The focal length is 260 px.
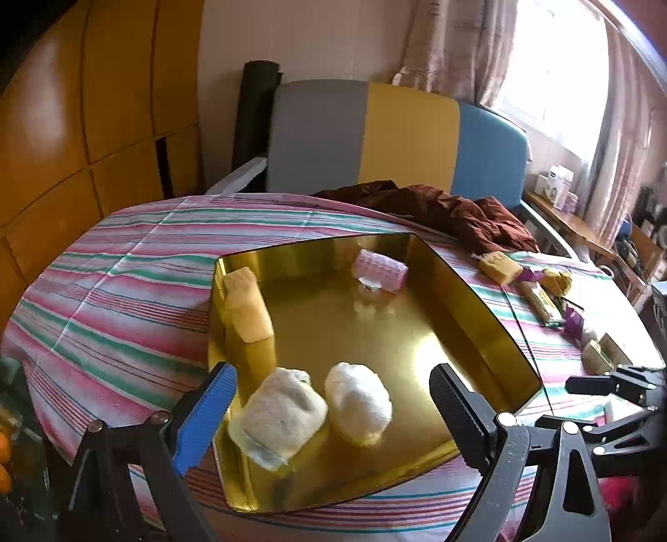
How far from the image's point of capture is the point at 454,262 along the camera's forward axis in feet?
1.330

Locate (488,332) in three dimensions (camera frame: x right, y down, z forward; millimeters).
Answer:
(174, 45, 245)

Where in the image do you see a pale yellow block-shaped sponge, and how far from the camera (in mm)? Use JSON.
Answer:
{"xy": [248, 309], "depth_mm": 229}

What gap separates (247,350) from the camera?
0.254 metres

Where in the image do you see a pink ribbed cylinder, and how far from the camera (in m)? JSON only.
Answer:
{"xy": [379, 269], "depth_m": 0.320}

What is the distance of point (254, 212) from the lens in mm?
497

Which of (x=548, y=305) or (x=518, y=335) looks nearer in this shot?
(x=518, y=335)

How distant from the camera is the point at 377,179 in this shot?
3.028 feet

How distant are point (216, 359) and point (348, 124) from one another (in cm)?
95.7

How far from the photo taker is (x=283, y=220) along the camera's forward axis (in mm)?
472

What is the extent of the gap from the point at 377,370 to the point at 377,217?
1.135 ft

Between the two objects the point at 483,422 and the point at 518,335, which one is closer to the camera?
the point at 483,422

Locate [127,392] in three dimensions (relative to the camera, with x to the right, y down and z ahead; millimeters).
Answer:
(-218, 106, 193)

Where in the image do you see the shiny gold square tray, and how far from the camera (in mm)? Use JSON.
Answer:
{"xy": [479, 317], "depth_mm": 257}

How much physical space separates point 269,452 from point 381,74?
1.361m

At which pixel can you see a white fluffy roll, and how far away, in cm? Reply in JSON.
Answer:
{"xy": [358, 402], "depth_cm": 17.9}

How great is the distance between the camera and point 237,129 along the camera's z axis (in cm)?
93.7

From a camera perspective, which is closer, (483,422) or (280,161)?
(483,422)

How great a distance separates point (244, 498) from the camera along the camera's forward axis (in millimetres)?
139

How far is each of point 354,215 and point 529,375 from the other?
42.0 centimetres

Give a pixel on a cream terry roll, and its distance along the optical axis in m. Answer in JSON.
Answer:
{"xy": [279, 415], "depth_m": 0.161}

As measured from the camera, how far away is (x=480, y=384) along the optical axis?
9.20 inches
